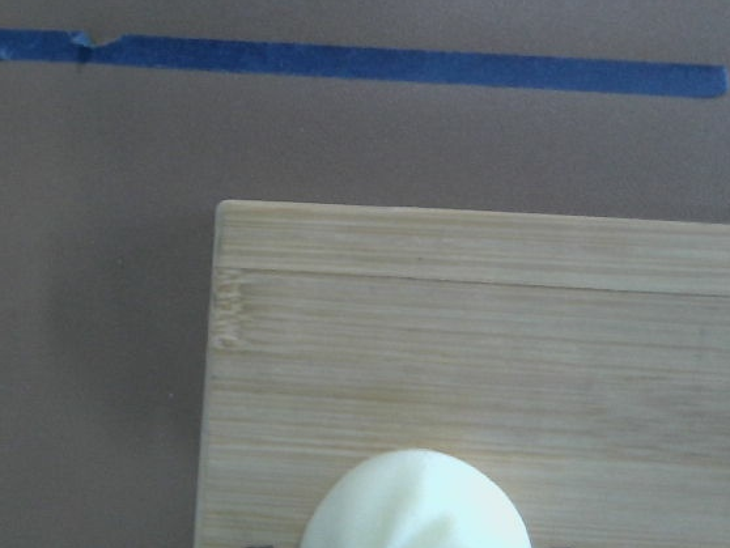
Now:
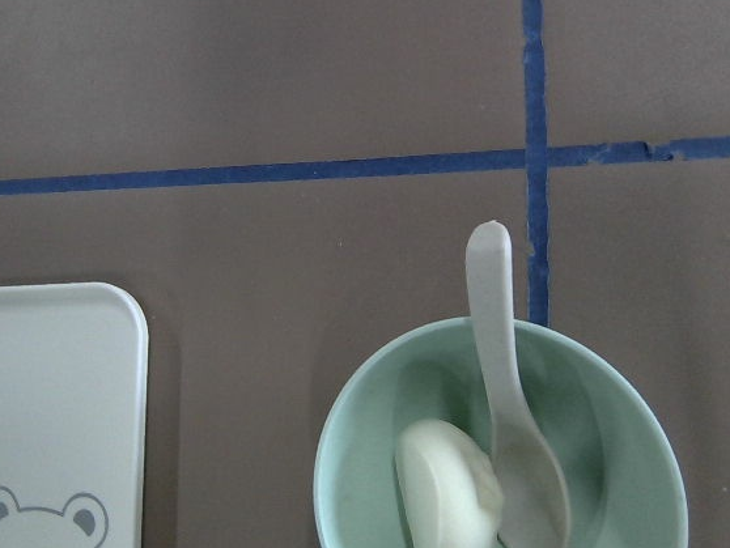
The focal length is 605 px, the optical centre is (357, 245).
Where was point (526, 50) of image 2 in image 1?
out of view
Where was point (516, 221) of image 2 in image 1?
out of view
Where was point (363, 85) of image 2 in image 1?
out of view
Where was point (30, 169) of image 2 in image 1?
out of view
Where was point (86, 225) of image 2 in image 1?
out of view
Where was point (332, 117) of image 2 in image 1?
out of view
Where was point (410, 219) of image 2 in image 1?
out of view
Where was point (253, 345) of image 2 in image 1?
out of view
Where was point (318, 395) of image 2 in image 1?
out of view
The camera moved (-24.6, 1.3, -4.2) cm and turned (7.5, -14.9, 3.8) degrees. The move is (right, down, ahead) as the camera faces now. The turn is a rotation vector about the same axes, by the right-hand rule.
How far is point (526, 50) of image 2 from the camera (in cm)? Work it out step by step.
Same point in image 1: out of view, so can't triangulate
Estimated depth: about 30.1 cm
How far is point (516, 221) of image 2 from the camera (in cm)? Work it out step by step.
Same point in image 1: out of view, so can't triangulate
Estimated depth: about 29.2 cm
